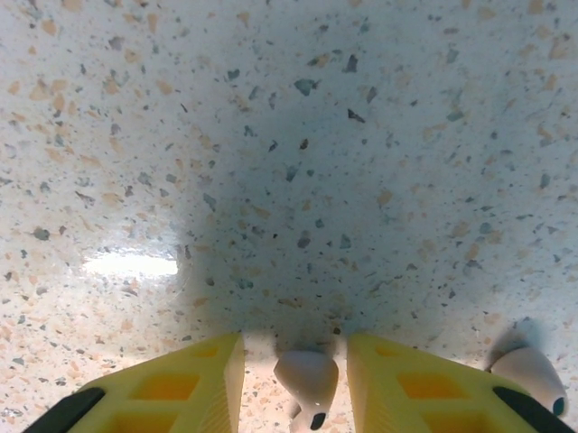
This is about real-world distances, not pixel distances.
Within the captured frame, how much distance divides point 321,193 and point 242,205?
0.02m

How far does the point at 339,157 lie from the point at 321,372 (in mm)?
53

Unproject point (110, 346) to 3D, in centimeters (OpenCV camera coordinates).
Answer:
(-4.9, 3.5, 9.6)

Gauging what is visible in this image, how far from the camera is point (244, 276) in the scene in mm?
87

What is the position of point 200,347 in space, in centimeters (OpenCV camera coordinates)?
(-2.1, 2.9, 8.1)

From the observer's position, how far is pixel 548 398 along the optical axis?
0.08 meters

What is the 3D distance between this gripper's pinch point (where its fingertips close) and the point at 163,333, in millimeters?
35

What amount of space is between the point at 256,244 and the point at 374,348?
36 millimetres

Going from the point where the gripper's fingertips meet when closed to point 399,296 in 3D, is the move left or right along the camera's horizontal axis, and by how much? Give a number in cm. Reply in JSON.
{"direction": "right", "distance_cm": 2.6}

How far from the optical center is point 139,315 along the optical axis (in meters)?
0.09

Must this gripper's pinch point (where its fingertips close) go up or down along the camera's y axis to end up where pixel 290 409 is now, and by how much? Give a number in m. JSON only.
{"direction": "down", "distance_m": 0.021}

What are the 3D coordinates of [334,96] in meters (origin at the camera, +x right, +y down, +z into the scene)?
(0.009, -0.025, 0.072)

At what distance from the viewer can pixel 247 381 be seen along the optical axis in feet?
0.33

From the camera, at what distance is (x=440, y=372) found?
7.0cm

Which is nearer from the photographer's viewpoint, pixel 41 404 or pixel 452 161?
pixel 452 161

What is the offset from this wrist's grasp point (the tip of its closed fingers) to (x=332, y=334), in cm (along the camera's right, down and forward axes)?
(1.0, -0.4, 0.0)

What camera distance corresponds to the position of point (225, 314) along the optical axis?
0.300 ft

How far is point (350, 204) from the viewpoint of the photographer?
0.264 feet

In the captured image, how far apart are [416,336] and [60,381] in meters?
0.10

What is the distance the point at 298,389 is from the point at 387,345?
2.5 centimetres

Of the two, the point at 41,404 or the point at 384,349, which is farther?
the point at 41,404

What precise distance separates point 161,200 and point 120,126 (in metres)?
0.02

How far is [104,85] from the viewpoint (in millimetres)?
72

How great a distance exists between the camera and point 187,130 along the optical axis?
0.07 metres

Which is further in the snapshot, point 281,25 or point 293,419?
point 293,419
